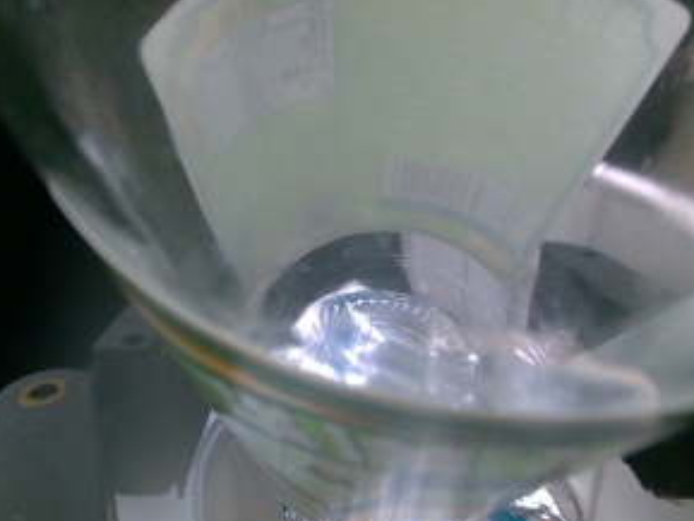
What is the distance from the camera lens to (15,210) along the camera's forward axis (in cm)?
106.9

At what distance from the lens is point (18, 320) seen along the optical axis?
3.968 feet

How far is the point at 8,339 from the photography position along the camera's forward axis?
1.23 m

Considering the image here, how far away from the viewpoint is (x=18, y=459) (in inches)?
2.19

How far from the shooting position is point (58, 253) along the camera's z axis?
1155mm

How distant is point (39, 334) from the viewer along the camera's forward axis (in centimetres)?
125.0

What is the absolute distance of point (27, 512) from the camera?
5.0 centimetres

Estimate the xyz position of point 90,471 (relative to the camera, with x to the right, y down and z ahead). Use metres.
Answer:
(-0.027, 0.022, 0.055)

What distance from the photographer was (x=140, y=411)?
72mm

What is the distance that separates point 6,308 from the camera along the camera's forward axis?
1181 millimetres

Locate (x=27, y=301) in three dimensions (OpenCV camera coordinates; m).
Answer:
(-0.735, 0.094, 1.190)
